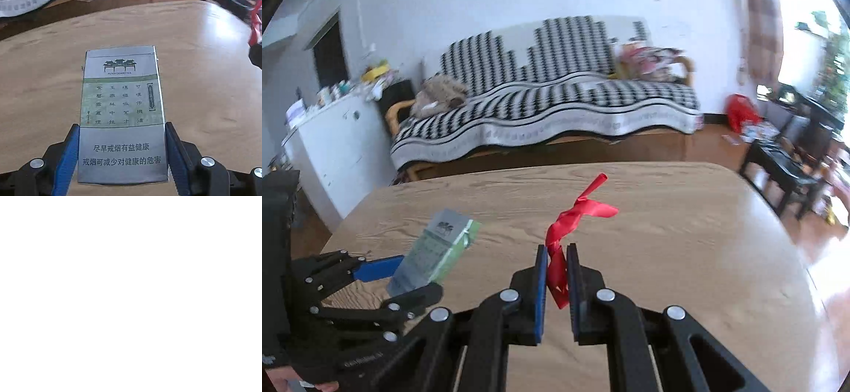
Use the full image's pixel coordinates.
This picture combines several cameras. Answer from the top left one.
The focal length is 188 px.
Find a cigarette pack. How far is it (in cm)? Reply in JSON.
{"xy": [122, 114], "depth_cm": 12.7}
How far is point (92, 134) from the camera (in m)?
0.12
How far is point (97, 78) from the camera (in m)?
0.14
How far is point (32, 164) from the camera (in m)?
0.07
